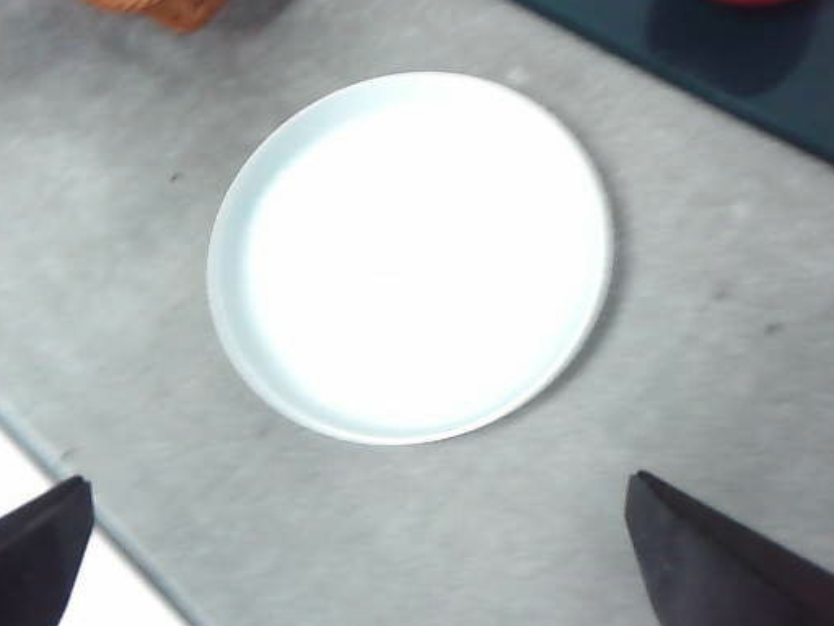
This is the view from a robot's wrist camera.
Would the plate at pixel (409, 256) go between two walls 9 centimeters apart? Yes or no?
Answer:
no
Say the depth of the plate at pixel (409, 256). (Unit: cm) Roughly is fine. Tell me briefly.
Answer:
Approximately 35 centimeters.
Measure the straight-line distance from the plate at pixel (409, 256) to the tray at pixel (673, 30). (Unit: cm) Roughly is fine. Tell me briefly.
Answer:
Close to 17 centimeters.
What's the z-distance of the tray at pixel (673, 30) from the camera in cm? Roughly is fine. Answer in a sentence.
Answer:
I'd say 36 centimeters.
